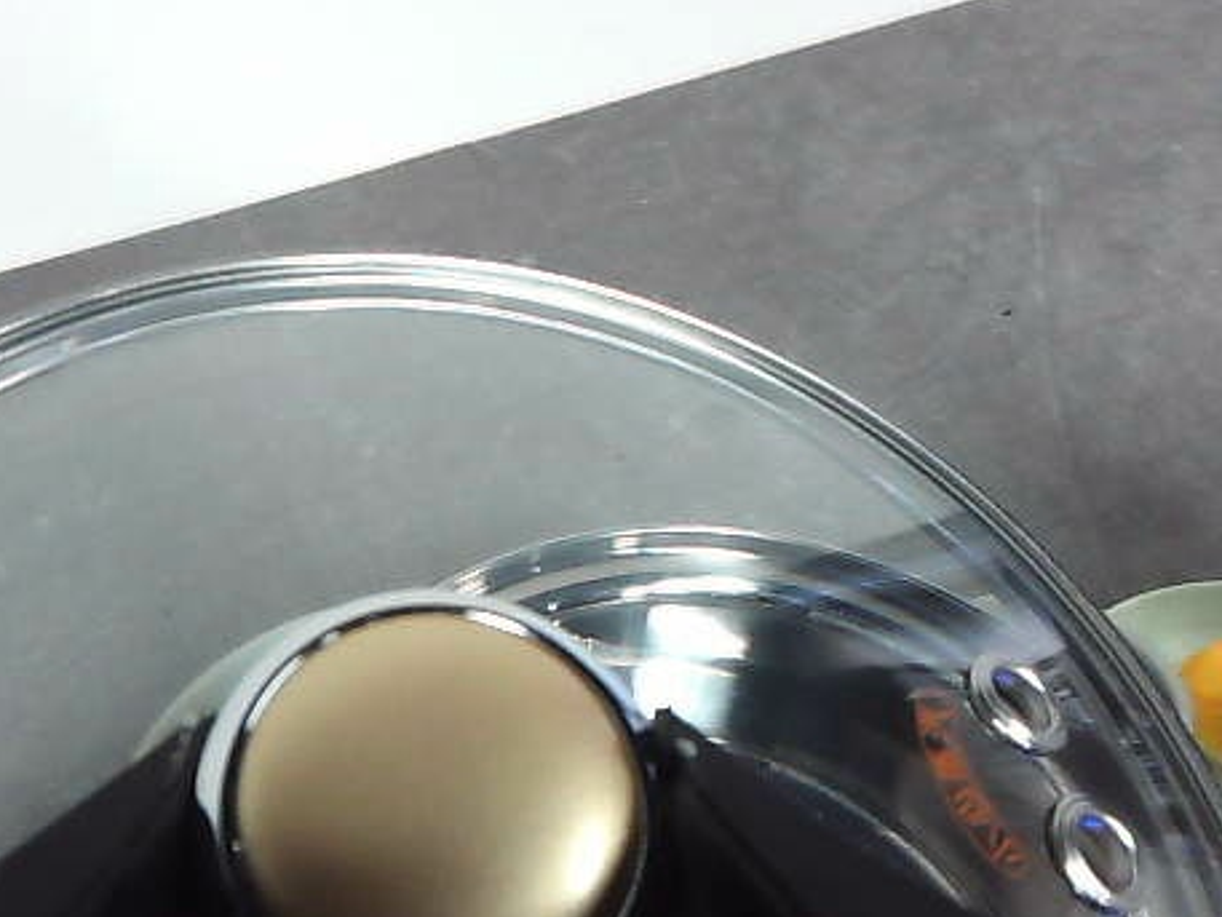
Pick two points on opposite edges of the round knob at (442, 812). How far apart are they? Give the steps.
Real size: about 3.6 cm
Endpoints: (236, 812), (645, 812)
Size in the image = 645 - 236 = 409 px
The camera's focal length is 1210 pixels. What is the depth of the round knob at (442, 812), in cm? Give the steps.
Depth = focal length * real size / size in the image = 1210 * 3.6 / 409 = 10.7 cm
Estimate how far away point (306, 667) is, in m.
0.111
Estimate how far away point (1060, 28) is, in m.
0.868
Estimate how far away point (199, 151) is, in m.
0.733
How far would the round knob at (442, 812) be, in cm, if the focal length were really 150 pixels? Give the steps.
Depth = focal length * real size / size in the image = 150 * 3.6 / 409 = 1.3 cm
